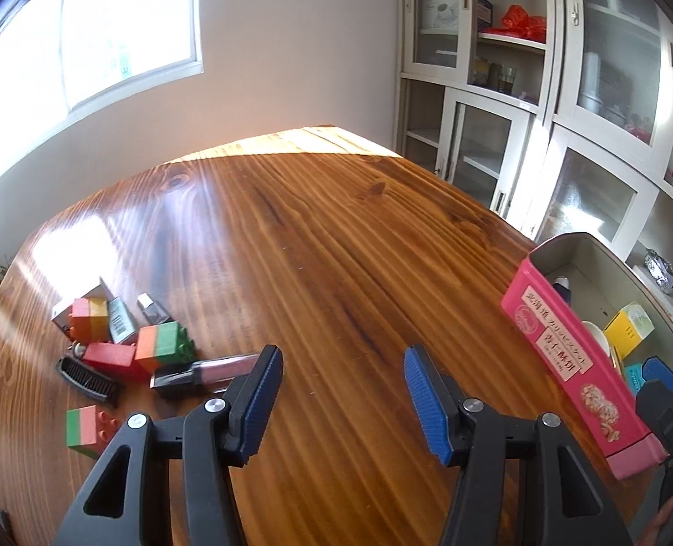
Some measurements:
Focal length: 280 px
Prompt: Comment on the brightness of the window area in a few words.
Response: Very bright and overexposed.

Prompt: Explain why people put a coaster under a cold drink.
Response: A coaster catches the moisture that forms on the glass, so it doesn't mark the surface below.

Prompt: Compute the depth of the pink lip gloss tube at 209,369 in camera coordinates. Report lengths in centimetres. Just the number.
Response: 17.5

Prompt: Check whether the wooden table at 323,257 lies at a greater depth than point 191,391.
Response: Yes

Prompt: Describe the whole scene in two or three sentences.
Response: A glossy wooden table holds a cluster of toy blocks, a dark comb-like item and a pinkish tube on the left, with an open pink container of small items on the right. Two dark gripper fingers with blue pads reach in from the bottom. Behind the table are a bright window, a plain wall and white cabinets with glass doors.

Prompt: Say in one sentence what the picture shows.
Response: The picture shows a gripper over a shiny wooden table with small items on one side and an open pink container on the other.

